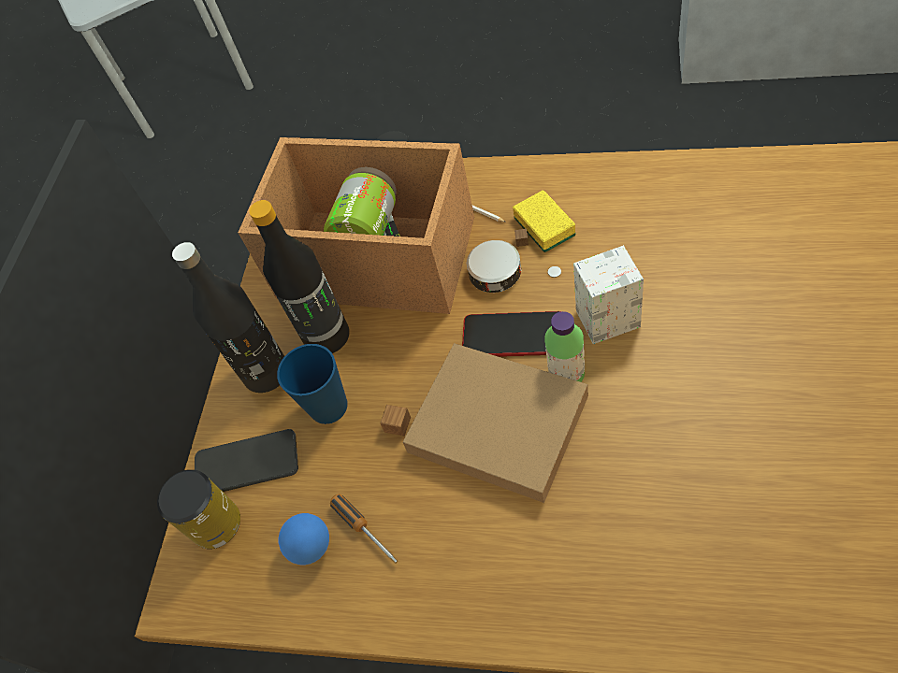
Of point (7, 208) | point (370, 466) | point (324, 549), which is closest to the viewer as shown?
point (324, 549)

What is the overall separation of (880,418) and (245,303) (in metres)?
0.867

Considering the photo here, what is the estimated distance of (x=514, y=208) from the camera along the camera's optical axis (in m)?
1.346

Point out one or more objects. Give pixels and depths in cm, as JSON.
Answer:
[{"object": "box", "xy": [498, 421], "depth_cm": 113.0}]

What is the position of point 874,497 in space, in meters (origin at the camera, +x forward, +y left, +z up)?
(1.027, -0.535, -0.203)

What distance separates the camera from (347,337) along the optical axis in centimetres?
128.9

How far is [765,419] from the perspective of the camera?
1107 mm

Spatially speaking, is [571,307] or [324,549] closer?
[324,549]

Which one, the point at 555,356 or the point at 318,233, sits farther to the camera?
the point at 318,233

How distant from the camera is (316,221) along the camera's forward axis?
1438mm

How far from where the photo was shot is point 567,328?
1.075m

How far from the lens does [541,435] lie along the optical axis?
3.635 ft

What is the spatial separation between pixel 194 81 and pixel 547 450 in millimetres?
2382

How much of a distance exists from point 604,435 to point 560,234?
1.146 ft

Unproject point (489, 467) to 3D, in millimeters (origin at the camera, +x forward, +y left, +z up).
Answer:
(1094, -54, -176)

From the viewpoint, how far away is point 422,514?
3.647ft

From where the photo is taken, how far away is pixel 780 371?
1.142m

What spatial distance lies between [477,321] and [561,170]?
0.340 metres
